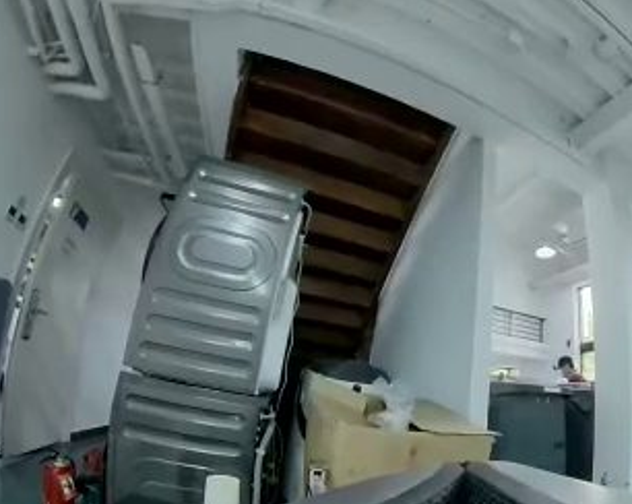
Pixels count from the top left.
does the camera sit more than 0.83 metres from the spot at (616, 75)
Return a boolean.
True
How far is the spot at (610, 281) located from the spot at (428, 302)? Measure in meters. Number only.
1.12
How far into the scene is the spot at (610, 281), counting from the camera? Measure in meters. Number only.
1.22
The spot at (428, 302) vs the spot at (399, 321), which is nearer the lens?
spot at (428, 302)
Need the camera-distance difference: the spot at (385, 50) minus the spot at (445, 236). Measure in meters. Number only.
-0.39
